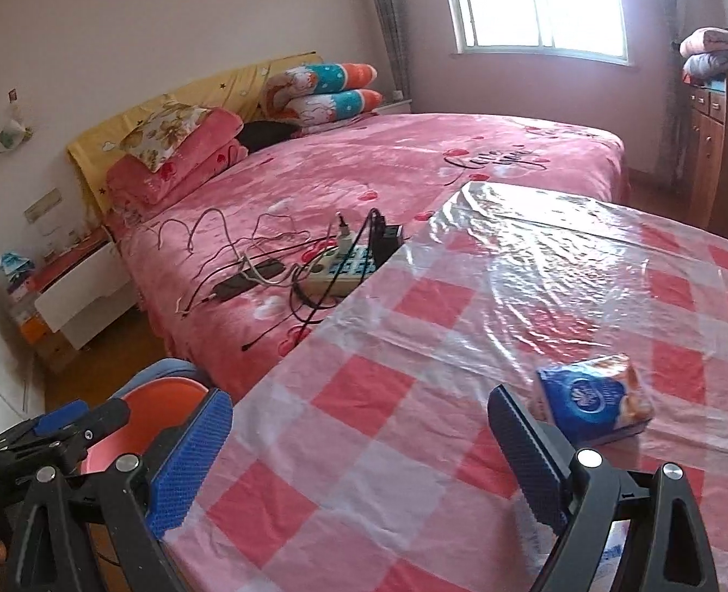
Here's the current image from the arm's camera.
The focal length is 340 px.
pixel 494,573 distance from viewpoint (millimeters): 116
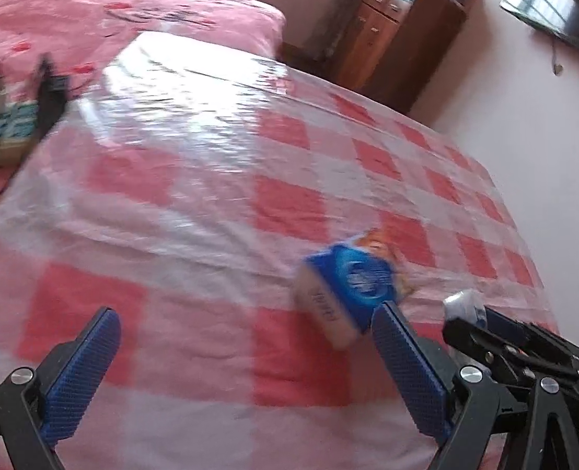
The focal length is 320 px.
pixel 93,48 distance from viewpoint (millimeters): 452
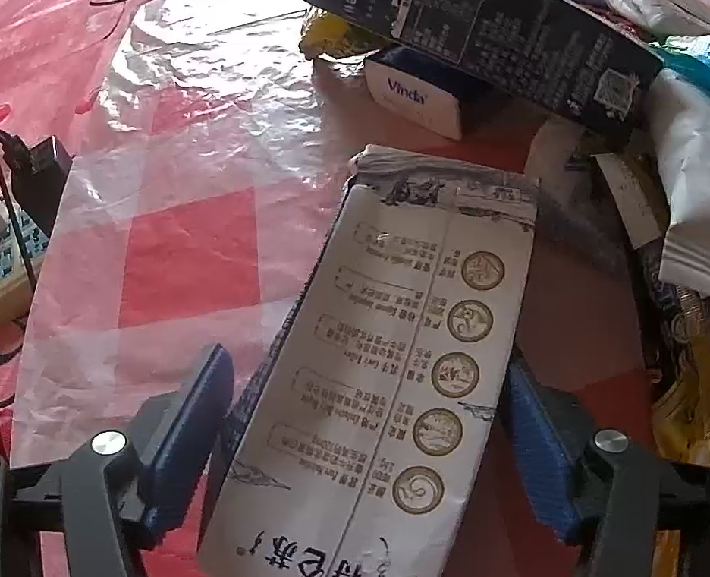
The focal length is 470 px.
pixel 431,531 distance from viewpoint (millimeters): 90
